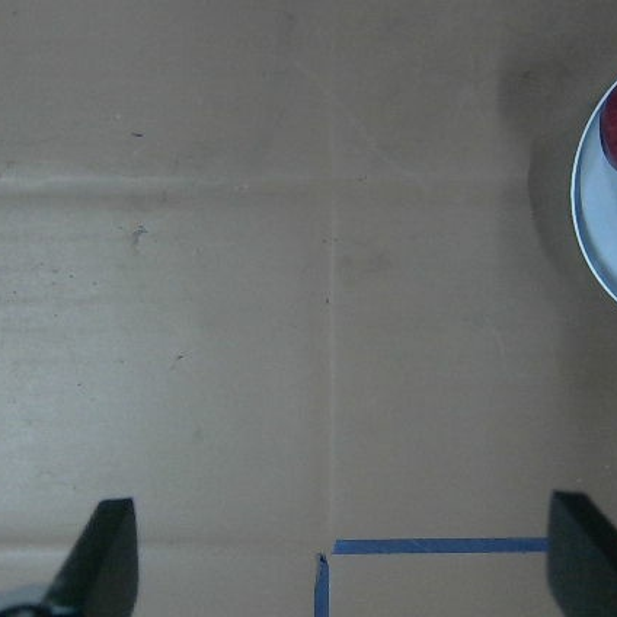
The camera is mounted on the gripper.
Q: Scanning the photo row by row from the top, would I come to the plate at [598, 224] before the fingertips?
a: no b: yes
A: b
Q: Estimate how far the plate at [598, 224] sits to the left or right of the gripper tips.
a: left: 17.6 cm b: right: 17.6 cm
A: b
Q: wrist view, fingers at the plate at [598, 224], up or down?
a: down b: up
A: b
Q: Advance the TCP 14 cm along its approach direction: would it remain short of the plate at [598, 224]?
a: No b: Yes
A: b
